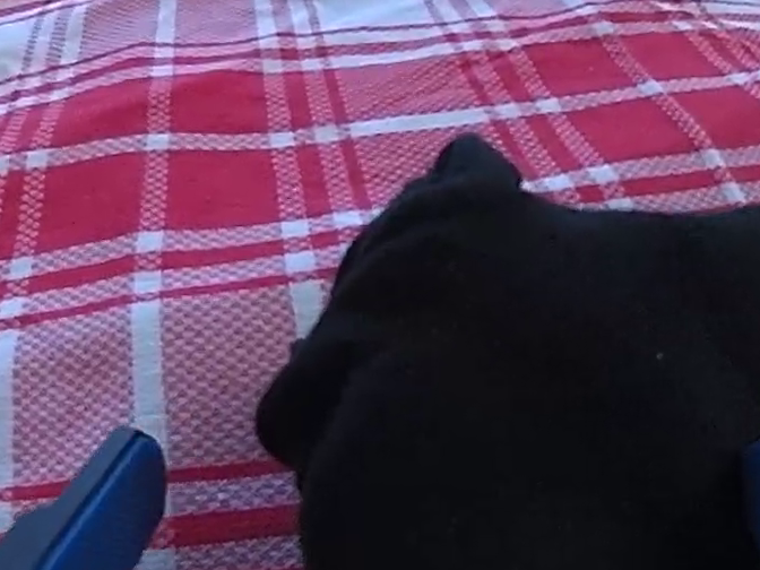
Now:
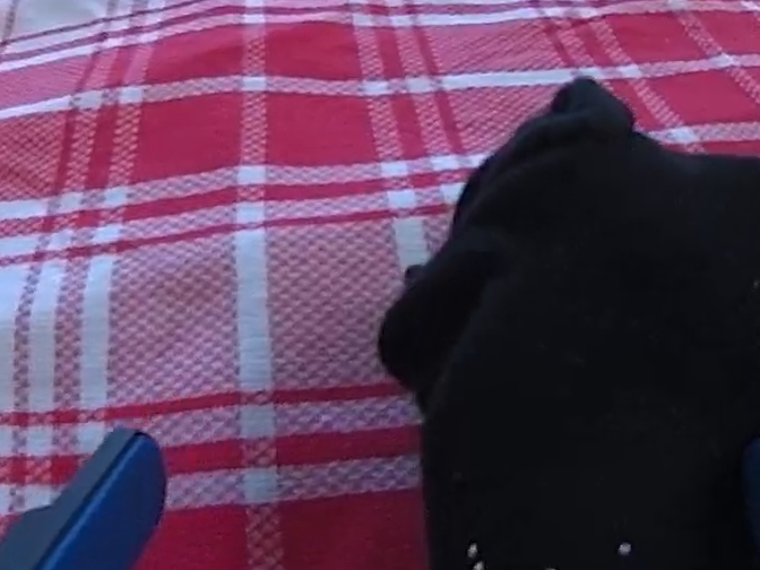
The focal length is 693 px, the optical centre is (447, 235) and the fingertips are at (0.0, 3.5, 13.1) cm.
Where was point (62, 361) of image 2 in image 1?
out of view
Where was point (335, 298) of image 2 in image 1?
[230, 370]
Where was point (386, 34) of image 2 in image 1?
[295, 80]
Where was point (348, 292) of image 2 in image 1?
[244, 364]
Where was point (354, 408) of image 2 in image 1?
[251, 485]
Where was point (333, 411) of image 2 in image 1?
[229, 488]
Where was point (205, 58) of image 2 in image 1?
[110, 116]
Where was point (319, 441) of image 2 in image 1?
[216, 520]
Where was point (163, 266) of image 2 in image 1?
[63, 342]
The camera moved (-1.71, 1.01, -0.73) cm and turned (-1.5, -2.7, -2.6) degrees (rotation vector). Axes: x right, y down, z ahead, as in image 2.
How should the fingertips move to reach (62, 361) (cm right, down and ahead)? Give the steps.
In image 1: out of view, so can't triangulate
Depth ≈ 14.2 cm
Right of the camera ≈ -9.0 cm
Down from the camera ≈ 2.9 cm
Offset = (right, down, depth) − fingertips = (-9.0, 2.9, 14.2) − (0.0, 3.5, 13.1) = (-9.0, -0.6, 1.1) cm
Is that point where the fingertips would close? no
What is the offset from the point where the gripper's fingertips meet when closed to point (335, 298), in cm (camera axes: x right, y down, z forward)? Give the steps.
In image 1: (230, 370)
Lens distortion: too large to triangulate
Depth ≈ 16.0 cm
Right of the camera = (x − centre x) × depth / focal length = (335 − 447) × 16.0 / 693 = -2.6 cm
Down from the camera = (y − centre y) × depth / focal length = (298 − 235) × 16.0 / 693 = 1.5 cm
Offset = (right, down, depth) − fingertips = (-2.6, 1.5, 16.0) − (0.0, 3.5, 13.1) = (-2.6, -2.0, 2.9) cm
Is that point where the fingertips would close? no
